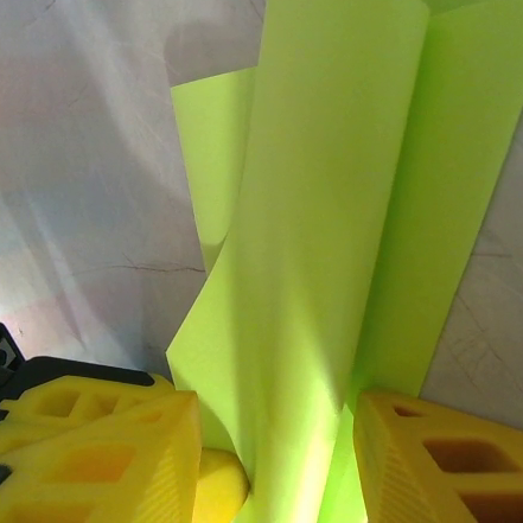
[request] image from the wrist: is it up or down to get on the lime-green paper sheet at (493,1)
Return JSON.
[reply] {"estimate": "up"}
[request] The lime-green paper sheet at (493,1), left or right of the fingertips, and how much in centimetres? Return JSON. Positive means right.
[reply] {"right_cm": 2.6}
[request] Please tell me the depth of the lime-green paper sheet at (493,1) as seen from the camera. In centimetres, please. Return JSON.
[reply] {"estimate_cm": 5.6}
